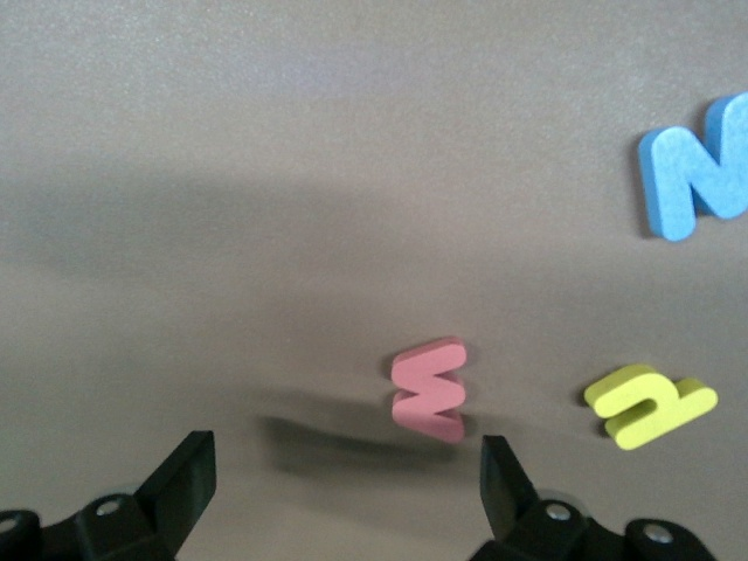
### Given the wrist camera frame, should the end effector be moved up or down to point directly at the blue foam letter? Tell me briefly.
Shift up.

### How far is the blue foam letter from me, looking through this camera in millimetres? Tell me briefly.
Looks like 126 mm.

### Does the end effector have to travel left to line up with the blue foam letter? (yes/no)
No

